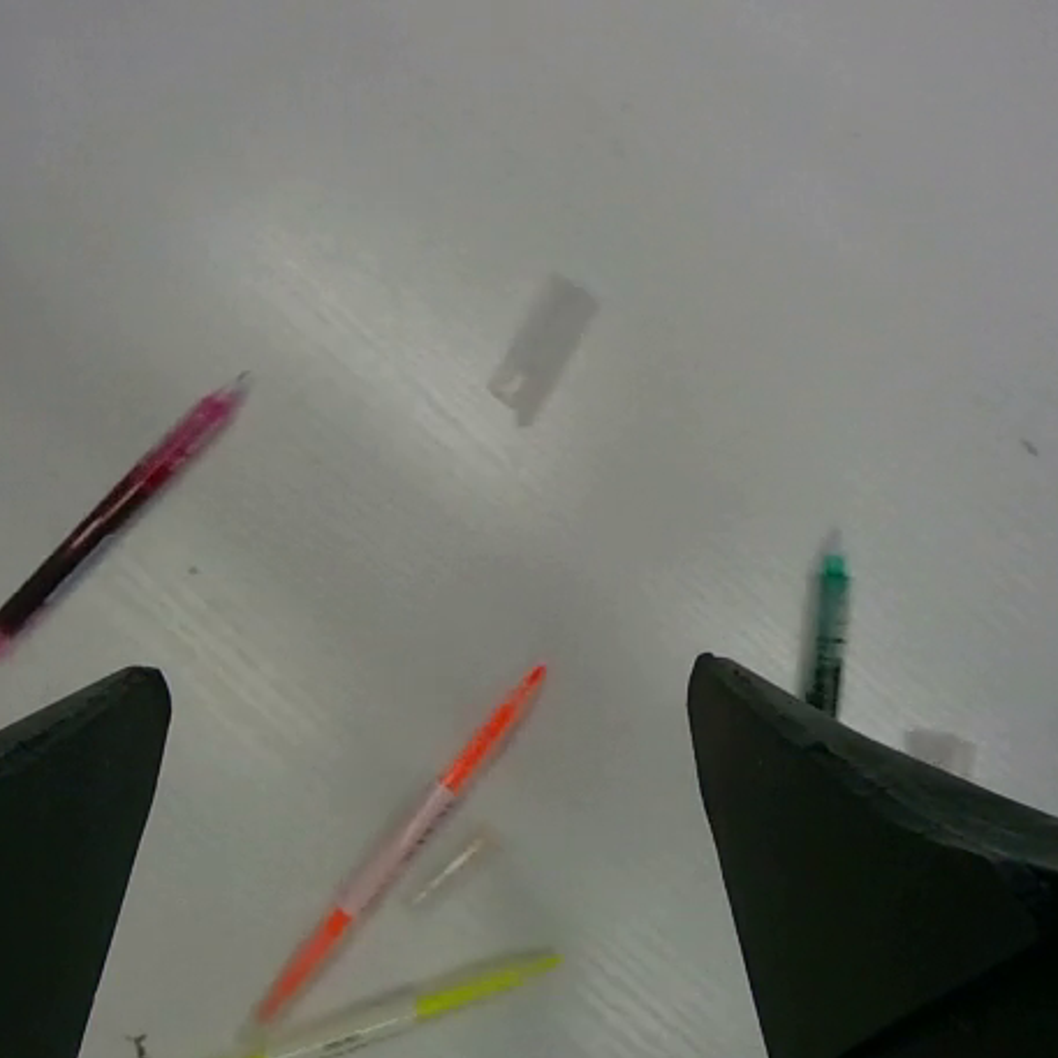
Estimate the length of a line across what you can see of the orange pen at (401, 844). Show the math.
True size ≈ 14.0 cm
Opposite edges: (258, 1023), (543, 667)
Size in the image = sqrt((543 - 258)^2 + (1023 - 667)^2) = 456 px
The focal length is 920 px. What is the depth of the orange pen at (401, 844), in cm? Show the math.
Distance = focal length * true size / size in the image = 920 * 14.0 / 456 = 28.2 cm
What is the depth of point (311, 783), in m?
0.277
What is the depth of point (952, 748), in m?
0.256
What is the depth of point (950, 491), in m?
0.256
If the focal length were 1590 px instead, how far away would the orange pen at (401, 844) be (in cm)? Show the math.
Distance = focal length * true size / size in the image = 1590 * 14.0 / 456 = 48.8 cm
